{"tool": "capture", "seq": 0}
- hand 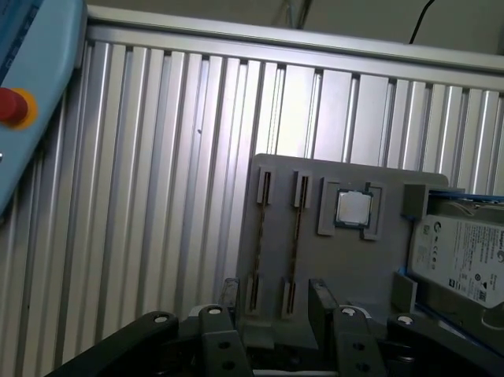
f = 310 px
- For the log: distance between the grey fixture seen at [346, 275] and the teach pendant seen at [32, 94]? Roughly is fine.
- Roughly 35 cm.
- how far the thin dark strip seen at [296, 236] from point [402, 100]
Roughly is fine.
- Close to 18 cm.
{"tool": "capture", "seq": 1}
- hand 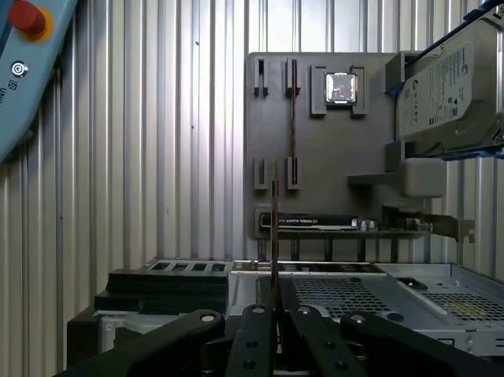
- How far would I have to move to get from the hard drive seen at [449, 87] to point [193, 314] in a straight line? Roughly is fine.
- Straight line: 28 cm.
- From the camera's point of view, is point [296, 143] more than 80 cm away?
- no
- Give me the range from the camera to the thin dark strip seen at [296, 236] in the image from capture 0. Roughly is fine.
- I'd estimate 32 cm.
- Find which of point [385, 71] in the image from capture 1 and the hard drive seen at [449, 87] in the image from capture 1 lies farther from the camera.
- I'd go with point [385, 71] in the image from capture 1.
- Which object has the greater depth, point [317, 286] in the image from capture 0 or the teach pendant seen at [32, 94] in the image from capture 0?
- It's the teach pendant seen at [32, 94] in the image from capture 0.
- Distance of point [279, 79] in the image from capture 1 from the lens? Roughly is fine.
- Roughly 35 cm.
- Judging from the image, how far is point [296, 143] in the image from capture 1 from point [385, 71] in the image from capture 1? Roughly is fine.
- Looks like 13 cm.
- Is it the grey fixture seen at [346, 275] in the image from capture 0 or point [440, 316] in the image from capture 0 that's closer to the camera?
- I'd say point [440, 316] in the image from capture 0.
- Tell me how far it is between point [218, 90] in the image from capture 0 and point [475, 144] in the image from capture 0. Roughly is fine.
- Approximately 28 cm.
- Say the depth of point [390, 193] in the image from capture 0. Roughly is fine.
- Depth: 32 cm.
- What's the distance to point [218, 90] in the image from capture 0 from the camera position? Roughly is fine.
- Somewhere near 32 cm.
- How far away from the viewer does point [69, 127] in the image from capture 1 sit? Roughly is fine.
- I'd estimate 36 cm.
